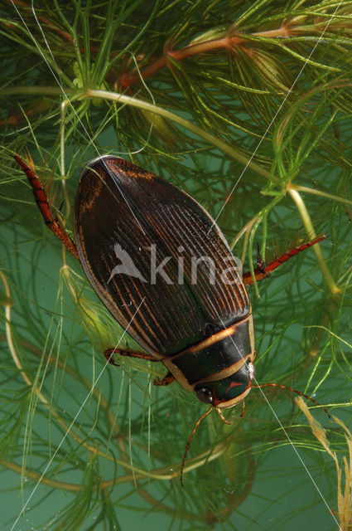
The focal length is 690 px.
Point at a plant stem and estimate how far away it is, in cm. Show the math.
Pixel: (182, 123)
Endpoints: (88, 90), (272, 177)
Size in pixels = √((272 - 88)² + (177 - 90)²) = 204 px
True size ≈ 2.3 cm
Depth = focal length × true size / size in pixels = 690 × 2.3 / 204 = 7.8 cm
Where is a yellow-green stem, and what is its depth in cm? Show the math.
Pixel: (312, 235)
Endpoints: (291, 187), (335, 294)
Size in pixels = √((335 - 291)² + (294 - 187)²) = 116 px
True size ≈ 1.3 cm
Depth = focal length × true size / size in pixels = 690 × 1.3 / 116 = 7.7 cm
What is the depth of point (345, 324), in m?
0.091
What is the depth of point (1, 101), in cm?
8.7
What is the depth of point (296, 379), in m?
0.092
